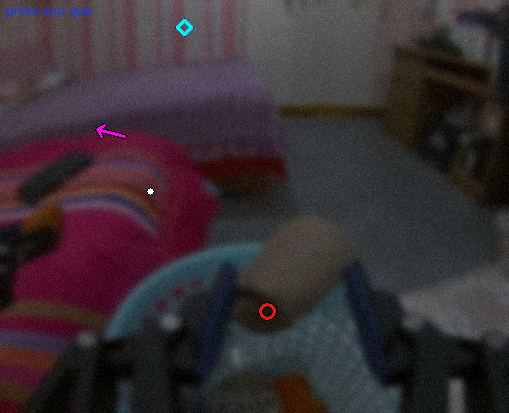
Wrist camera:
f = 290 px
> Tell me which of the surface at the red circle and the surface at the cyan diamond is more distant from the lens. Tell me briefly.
My answer is the surface at the cyan diamond.
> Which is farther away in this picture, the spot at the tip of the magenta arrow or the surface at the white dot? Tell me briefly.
Farther: the spot at the tip of the magenta arrow
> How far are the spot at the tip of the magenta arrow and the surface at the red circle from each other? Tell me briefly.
About 119.1 cm, straight-line.
